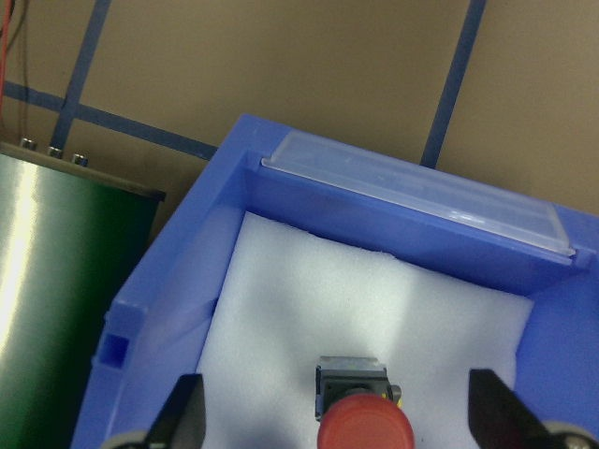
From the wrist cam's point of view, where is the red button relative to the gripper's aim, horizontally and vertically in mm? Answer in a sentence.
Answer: The end effector points straight at the red button after shifting 11 millimeters right and 20 millimeters down.
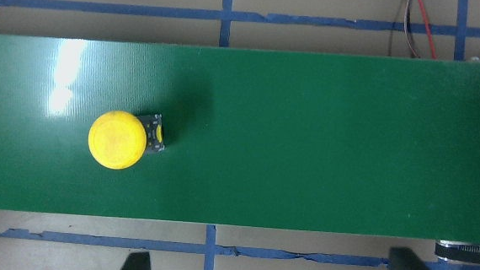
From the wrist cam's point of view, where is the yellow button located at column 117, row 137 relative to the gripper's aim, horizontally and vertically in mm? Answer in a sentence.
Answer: The end effector points straight at the yellow button located at column 117, row 137 after shifting 101 millimeters left and 32 millimeters up.
